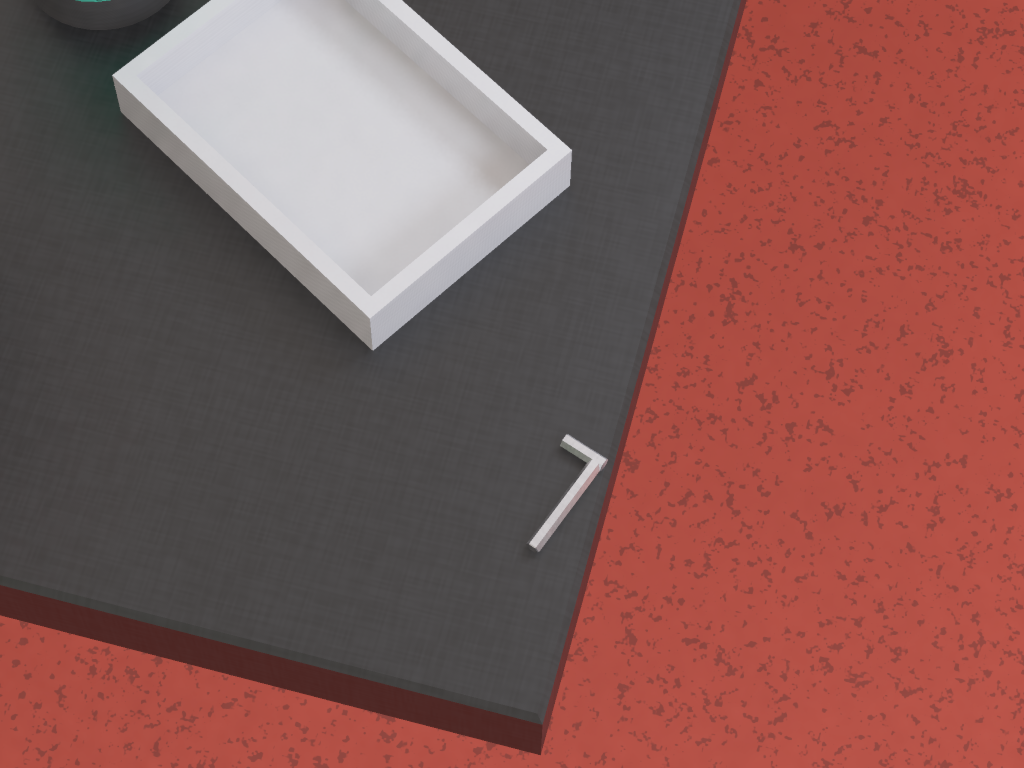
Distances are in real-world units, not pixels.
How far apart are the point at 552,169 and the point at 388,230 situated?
51mm

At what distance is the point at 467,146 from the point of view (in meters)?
0.76

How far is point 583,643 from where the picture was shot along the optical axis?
56.20 inches

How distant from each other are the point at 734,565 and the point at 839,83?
1.082ft

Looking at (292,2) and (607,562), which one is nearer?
(292,2)

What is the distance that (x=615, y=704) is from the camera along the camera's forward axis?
141.2 cm

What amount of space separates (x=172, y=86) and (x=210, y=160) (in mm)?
42

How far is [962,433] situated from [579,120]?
76.9 cm

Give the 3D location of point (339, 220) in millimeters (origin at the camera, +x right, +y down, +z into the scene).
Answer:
(-50, -47, 744)

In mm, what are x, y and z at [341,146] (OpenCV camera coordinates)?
(-50, -70, 755)

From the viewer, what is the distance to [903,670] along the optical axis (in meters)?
1.42

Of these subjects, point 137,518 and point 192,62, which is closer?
point 137,518

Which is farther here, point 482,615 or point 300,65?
point 300,65

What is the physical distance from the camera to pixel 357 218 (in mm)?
744

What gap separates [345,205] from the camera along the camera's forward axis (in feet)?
2.45

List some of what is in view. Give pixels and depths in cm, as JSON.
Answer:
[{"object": "hex key", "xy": [571, 493], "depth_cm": 70.6}]

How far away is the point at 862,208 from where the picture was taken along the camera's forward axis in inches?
61.09

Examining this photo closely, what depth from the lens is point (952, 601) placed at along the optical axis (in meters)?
1.44
